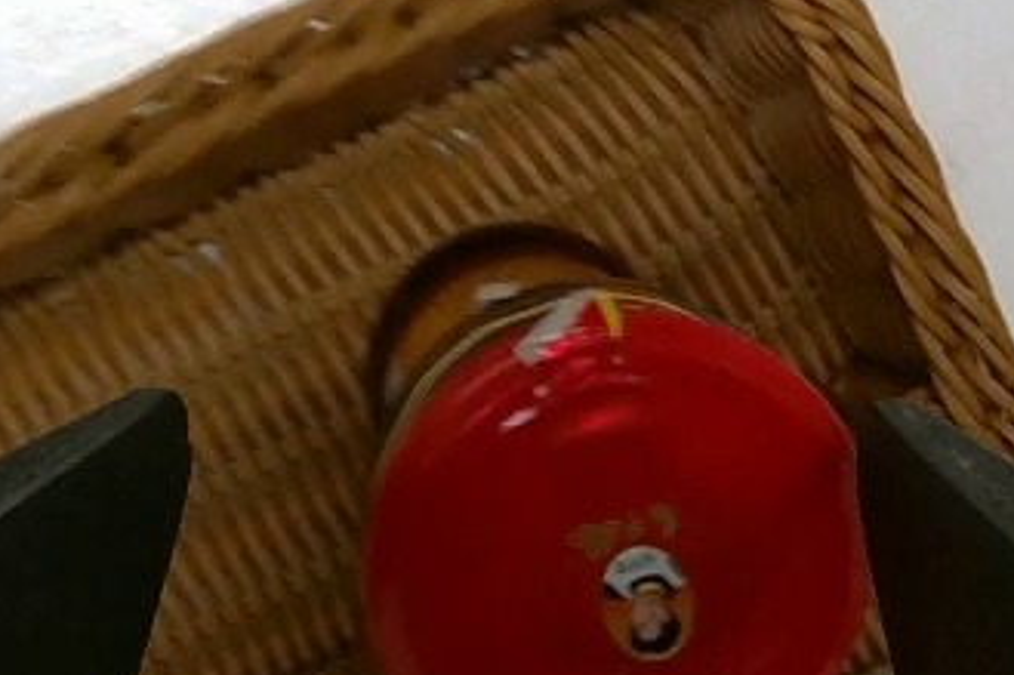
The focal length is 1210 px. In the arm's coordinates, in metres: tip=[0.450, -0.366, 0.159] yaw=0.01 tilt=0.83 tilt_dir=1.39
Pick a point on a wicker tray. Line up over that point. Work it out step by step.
Wicker tray: at (639, 63)
Where the gripper would land: (515, 424)
Gap right in the image ~ 0.049 m
Gap up in the image ~ 0.059 m
Image right, in the arm's axes = (cos(yaw), sin(yaw)) = (cos(0.01), sin(0.01)) = (1.000, 0.010)
Image up, in the arm's axes = (-sin(yaw), cos(yaw)) = (-0.010, 1.000)
Move = gap right * image right + gap up * image up = 0.049 * (1.000, 0.010) + 0.059 * (-0.010, 1.000) = (0.048, 0.059) m
Target = tip + move = (0.450, -0.366) + (0.048, 0.059) = (0.498, -0.307) m
Distance to move = sqrt(0.048**2 + 0.059**2) = 0.076 m
Lined up to begin with (within 0.02 m)? 0.076 >= 0.02, so no
